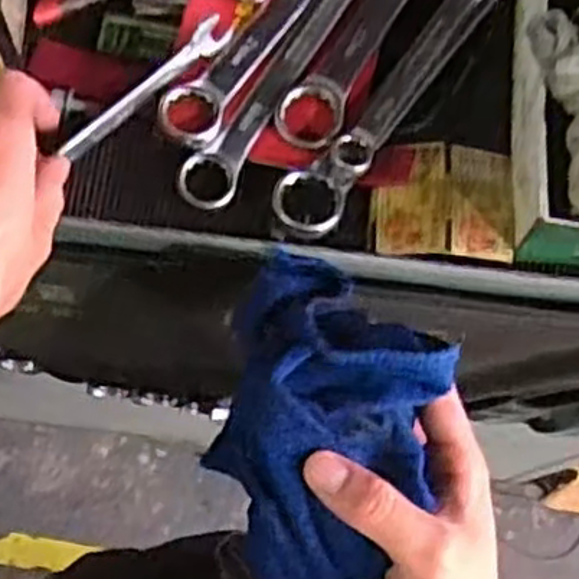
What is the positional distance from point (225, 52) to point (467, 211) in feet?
0.468

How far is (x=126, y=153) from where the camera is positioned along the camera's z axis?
0.482 m

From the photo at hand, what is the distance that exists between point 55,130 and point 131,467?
3.247ft

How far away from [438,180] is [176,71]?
5.41 inches

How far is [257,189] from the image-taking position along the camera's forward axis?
0.477m

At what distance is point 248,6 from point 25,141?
0.151m

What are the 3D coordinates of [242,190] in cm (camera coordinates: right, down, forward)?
(-2.3, -4.8, 47.8)

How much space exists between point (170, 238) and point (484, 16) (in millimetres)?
197

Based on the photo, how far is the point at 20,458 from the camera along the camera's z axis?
1.406m

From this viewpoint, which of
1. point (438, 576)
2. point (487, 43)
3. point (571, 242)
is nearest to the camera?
point (438, 576)

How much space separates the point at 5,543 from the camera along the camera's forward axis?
1.363m

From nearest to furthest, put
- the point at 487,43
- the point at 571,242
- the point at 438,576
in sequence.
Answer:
the point at 438,576 → the point at 571,242 → the point at 487,43

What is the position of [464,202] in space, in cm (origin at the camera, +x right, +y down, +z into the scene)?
(8.4, -4.1, 47.3)

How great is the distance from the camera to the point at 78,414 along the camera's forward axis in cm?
141.3

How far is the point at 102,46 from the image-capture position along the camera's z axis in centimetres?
49.8

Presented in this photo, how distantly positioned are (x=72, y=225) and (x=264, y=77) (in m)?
0.119

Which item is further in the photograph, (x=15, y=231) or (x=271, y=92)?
(x=271, y=92)

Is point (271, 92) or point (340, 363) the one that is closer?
point (340, 363)

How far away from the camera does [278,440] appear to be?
380mm

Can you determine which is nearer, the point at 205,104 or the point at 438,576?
the point at 438,576

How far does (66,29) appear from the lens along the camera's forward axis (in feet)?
1.647

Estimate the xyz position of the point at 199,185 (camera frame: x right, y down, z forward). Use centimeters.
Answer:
(-4.4, -5.0, 47.5)

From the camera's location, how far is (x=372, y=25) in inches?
19.50
